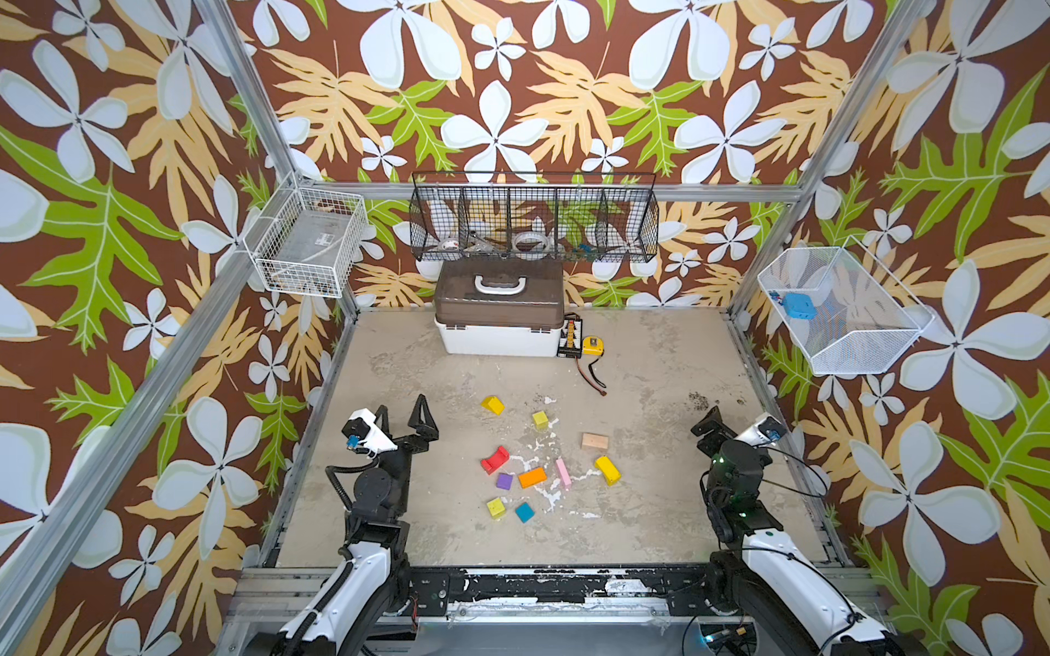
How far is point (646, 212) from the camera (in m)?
0.97
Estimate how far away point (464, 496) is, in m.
0.87
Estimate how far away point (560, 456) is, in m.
0.93
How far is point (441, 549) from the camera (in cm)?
81.1
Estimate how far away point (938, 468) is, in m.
0.65
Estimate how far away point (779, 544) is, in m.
0.57
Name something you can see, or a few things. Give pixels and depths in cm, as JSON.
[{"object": "orange rectangular wood block", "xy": [529, 479], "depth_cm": 89.6}, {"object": "yellow tape measure", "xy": [594, 346], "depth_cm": 111.0}, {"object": "white storage box brown lid", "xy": [485, 305], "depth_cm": 95.5}, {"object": "yellow triangular wood block", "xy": [491, 402], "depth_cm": 100.4}, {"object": "aluminium frame post", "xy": [820, 175], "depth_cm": 90.5}, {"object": "blue small device", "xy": [801, 305], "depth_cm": 87.7}]
